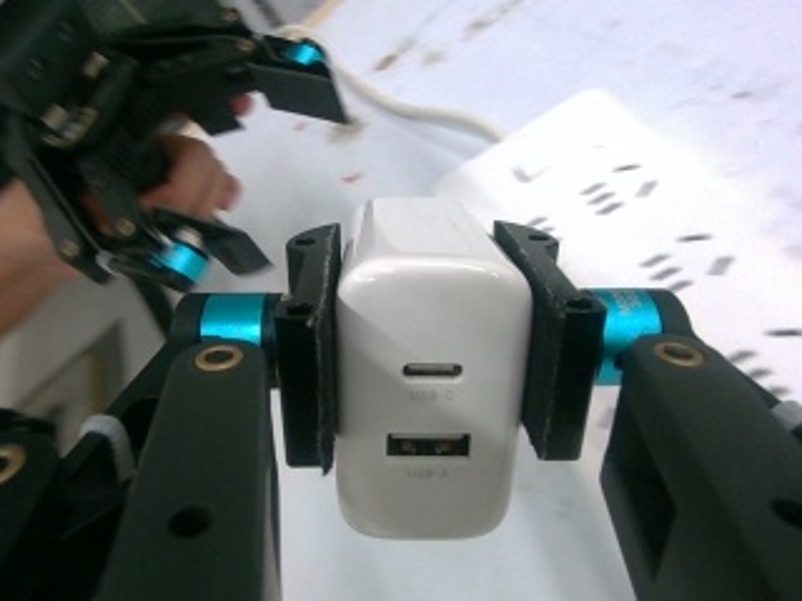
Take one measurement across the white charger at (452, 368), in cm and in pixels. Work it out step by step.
Physical size ~ 3.2 cm
Endpoints: (342, 368), (525, 368)
Size in pixels = 525 - 342 = 183 px
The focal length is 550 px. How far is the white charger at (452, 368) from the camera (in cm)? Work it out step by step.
Depth = focal length * physical size / size in pixels = 550 * 3.2 / 183 = 9.6 cm
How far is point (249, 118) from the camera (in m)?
0.470
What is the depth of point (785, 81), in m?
0.225
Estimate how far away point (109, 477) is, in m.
0.071
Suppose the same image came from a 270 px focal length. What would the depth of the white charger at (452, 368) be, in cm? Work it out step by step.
Depth = focal length * physical size / size in pixels = 270 * 3.2 / 183 = 4.7 cm
